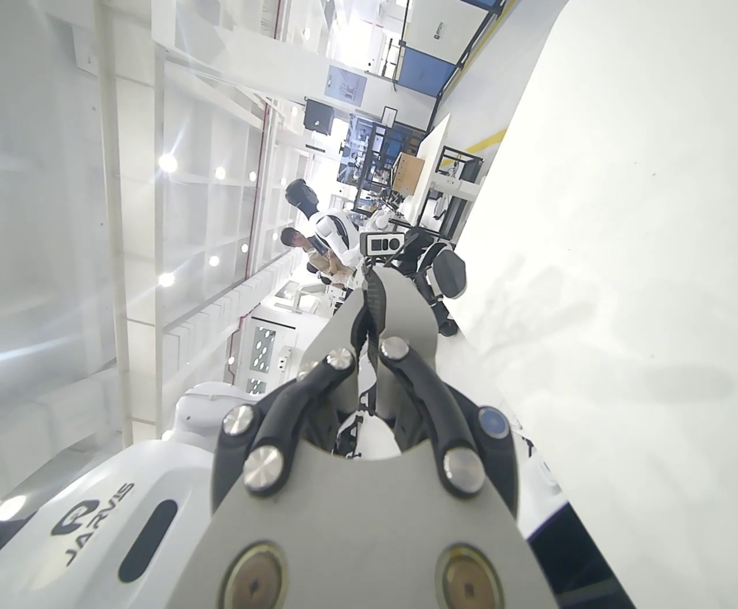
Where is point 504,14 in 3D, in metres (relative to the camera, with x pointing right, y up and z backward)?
(1.286, 2.776, -2.579)

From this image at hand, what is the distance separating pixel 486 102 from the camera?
252.8cm

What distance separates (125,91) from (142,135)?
0.437 m

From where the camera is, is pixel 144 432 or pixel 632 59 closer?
pixel 632 59

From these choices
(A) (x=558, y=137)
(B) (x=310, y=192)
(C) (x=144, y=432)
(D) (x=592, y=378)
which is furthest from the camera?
(C) (x=144, y=432)

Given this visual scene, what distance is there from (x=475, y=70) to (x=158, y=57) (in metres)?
3.652

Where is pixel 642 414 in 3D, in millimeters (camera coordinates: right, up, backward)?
(194, -89, -189)

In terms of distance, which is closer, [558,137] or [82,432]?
[558,137]

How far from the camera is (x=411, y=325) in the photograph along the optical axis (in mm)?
101

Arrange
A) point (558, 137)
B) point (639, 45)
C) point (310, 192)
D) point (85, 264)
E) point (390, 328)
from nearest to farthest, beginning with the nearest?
point (390, 328), point (639, 45), point (558, 137), point (310, 192), point (85, 264)

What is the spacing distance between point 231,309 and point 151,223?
224.4 cm

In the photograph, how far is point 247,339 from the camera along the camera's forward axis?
581.5cm

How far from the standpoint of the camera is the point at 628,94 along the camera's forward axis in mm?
277

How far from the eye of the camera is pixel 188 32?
298.6 centimetres

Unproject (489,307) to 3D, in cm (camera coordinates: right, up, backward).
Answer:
(18.8, -2.4, -42.3)

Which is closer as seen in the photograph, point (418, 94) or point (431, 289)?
point (431, 289)

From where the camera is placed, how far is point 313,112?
14.745 ft

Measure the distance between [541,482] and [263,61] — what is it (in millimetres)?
5191

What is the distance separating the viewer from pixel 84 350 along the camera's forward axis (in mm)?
3351

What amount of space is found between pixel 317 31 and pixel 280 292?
5.045 meters

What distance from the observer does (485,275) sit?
0.466m

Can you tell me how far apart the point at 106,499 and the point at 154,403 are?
16.872 ft

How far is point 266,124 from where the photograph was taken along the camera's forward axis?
16.587 ft
